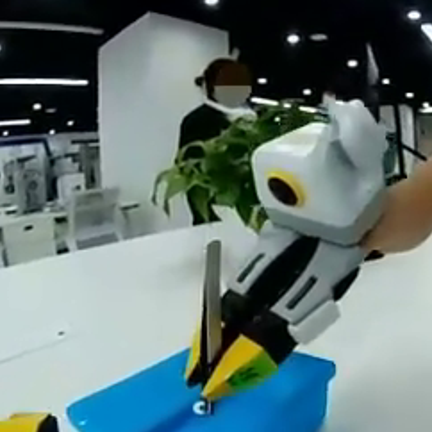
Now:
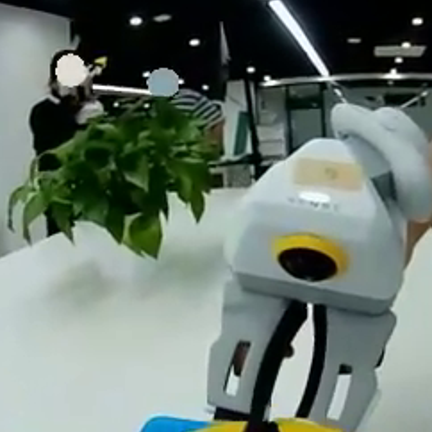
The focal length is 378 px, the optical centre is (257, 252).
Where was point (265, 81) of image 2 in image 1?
[424, 107]
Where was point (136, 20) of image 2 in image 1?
[293, 38]
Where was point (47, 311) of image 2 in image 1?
[174, 276]
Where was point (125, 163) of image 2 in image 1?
hidden
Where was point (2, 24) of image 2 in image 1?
[160, 32]
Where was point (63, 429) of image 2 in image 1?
[154, 348]
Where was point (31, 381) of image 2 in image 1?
[142, 316]
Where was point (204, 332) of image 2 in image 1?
hidden
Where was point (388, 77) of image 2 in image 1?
out of view
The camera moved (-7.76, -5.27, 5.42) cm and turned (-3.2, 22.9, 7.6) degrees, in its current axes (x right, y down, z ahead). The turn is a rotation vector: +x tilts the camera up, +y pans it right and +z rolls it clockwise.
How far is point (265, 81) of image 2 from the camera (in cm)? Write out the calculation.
Same point in image 1: (424, 107)
Lens distortion: too large to triangulate
Depth by eye ≈ 518.5 cm
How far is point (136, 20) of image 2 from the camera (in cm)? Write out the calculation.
Same point in image 1: (293, 38)
Lens distortion: too large to triangulate
Depth by eye ≈ 351.5 cm
